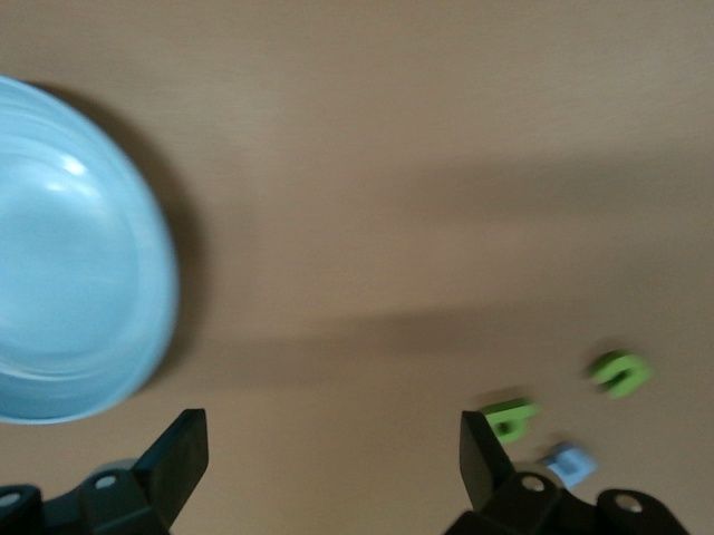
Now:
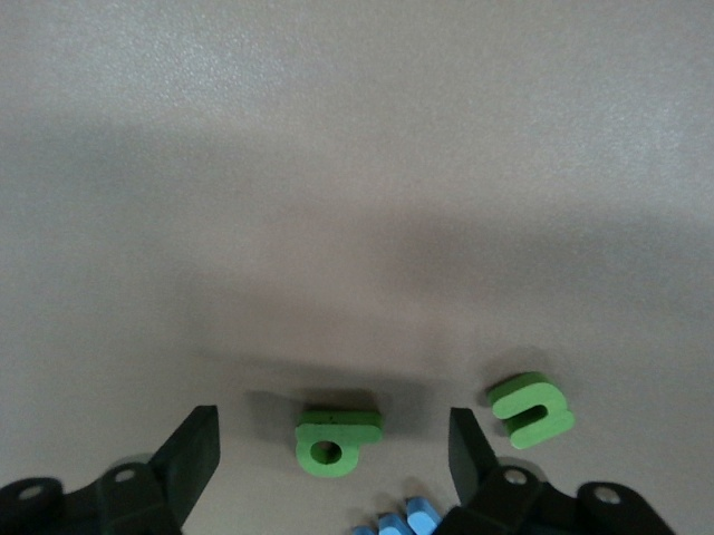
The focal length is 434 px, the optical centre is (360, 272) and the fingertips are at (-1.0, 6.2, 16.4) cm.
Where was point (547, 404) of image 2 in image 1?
[629, 368]
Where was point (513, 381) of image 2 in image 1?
[604, 359]
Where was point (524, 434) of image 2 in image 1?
[617, 388]
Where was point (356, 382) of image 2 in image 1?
[504, 383]
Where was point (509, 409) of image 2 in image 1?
[604, 377]
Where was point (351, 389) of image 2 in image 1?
[504, 388]
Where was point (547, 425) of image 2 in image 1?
[632, 380]
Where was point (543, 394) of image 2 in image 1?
[626, 362]
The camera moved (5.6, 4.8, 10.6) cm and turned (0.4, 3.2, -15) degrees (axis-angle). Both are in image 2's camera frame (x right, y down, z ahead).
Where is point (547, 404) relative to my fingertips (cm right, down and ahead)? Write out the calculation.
Match in image 1: (629, 368)
Lens distortion: small, but the parallax is too slight for a reliable depth
Depth ≈ 15.1 cm
Right of the camera = (x − centre x) × depth / focal length = (547 − 360) × 15.1 / 434 = 6.5 cm
Down from the camera = (y − centre y) × depth / focal length = (404 − 272) × 15.1 / 434 = 4.6 cm
Offset = (right, down, depth) − fingertips = (6.5, 4.6, 15.1) − (-1.0, 6.2, 16.4) = (7.5, -1.6, -1.3) cm
Between the fingers? no
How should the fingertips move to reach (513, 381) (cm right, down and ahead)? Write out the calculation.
Match in image 1: (604, 359)
Lens distortion: small
Corrected for the turn = (604, 359) rotated by (-0.4, -3.2, 15) degrees = (544, 415)
Shift in y = 415 − 381 = 34 px
Pixels from centre = 415 − 272 = 143 px
Depth = (focal length × move down − pixels from centre × move ahead) / shift = (434 × 4.8 − 143 × 10.6) / 34 = (2083.2 − 1515.8) / 34 = 567.4 / 34 = 16.7 cm
Right of the camera = (x − centre x) × depth / focal length = (513 − 360) × 16.7 / 434 = 5.9 cm
Down from the camera = (y − centre y) × depth / focal length = (381 − 272) × 16.7 / 434 = 4.2 cm
Offset = (right, down, depth) − fingertips = (5.9, 4.2, 16.7) − (-1.0, 6.2, 16.4) = (6.9, -2.0, 0.3) cm
Between the fingers? no
